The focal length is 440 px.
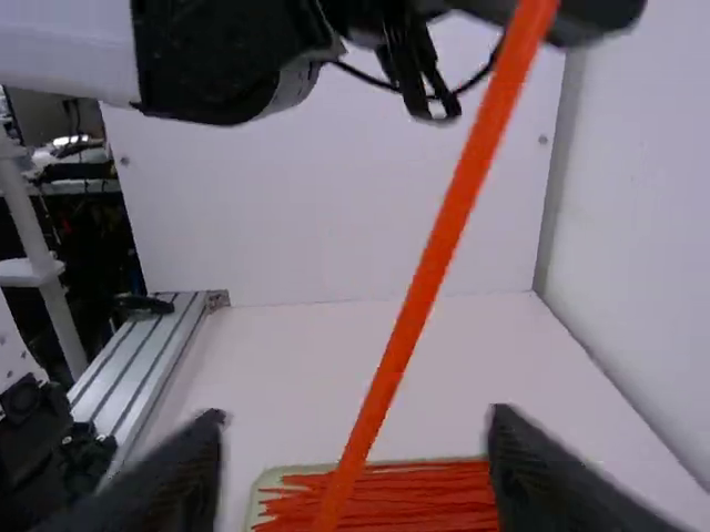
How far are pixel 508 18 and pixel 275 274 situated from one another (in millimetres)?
765

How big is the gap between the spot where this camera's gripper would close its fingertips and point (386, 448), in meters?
0.483

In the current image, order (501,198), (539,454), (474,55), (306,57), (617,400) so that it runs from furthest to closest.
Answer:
(501,198) > (474,55) > (617,400) > (306,57) > (539,454)

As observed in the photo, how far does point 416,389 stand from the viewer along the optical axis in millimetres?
634

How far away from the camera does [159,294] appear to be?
848mm

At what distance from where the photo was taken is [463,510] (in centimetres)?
45.2

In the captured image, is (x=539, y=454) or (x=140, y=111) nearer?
(x=539, y=454)

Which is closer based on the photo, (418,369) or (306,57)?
(306,57)

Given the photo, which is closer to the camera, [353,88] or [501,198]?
[353,88]

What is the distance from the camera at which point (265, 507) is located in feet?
1.538

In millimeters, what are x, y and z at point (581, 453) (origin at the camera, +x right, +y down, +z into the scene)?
(275, 223, 526)

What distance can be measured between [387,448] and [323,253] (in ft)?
1.307

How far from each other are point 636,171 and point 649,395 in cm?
31.1

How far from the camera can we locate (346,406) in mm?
607

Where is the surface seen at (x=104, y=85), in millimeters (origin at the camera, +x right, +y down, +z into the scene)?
(-112, -82, 192)

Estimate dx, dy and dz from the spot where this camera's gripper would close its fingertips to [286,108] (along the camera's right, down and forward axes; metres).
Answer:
(-0.035, -0.114, 0.117)

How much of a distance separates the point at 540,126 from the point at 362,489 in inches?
25.46

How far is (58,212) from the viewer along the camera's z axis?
1645 millimetres

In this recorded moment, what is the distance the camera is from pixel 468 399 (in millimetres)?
613

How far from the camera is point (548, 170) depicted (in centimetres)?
78.7

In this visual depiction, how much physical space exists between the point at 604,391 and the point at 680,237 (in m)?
0.239

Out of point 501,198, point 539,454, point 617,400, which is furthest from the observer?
point 501,198

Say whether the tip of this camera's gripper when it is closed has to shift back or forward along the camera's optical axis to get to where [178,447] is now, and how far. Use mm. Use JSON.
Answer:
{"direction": "back", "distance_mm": 22}

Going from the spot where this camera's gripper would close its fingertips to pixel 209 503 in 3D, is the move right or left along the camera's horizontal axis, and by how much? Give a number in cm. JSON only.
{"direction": "left", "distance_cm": 2.9}

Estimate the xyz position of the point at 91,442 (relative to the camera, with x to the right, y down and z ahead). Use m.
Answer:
(-0.303, 0.196, 0.492)

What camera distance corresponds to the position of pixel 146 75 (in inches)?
7.22

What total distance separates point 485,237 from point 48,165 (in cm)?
160.2
